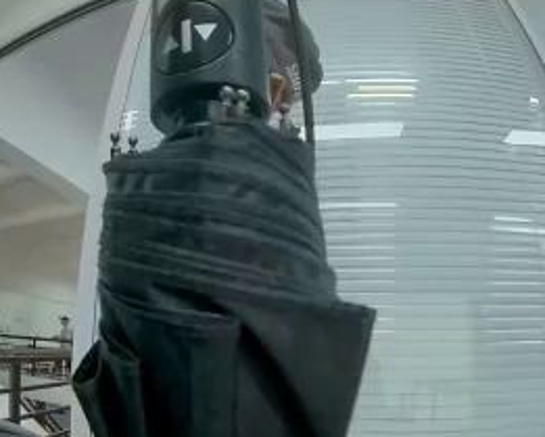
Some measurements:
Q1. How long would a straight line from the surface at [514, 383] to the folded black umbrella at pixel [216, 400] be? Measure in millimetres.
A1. 643 millimeters

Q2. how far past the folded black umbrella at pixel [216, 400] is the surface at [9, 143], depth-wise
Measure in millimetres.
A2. 1472 millimeters

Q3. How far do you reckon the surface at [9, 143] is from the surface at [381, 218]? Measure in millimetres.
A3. 2014 millimeters

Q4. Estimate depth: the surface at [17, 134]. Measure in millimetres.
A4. 1584 millimeters

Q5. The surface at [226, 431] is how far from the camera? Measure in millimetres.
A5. 56 millimeters

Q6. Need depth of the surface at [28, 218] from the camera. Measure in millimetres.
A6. 3139 millimeters

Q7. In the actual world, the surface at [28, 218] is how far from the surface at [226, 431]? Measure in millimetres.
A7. 4195 millimeters

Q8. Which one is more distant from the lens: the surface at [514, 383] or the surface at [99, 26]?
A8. The surface at [99, 26]

